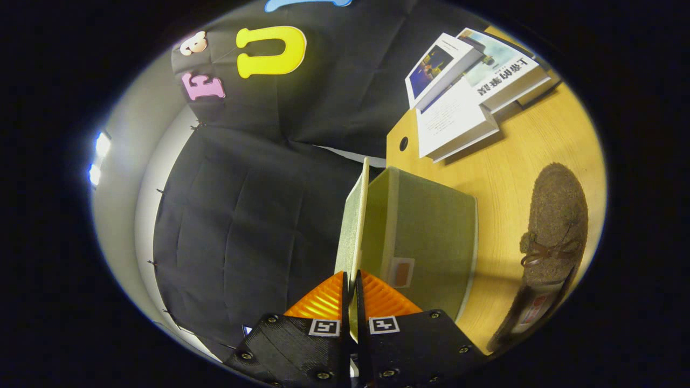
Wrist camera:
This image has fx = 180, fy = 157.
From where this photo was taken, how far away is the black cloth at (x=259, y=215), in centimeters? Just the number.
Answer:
82.2
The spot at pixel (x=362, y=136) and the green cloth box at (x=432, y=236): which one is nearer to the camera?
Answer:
green cloth box at (x=432, y=236)
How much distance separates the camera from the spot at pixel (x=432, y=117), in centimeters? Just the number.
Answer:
27.9
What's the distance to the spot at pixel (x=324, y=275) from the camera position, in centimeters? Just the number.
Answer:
81.4
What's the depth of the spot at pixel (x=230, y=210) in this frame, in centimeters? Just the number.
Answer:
79.0
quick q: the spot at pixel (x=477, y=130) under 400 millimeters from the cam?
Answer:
yes
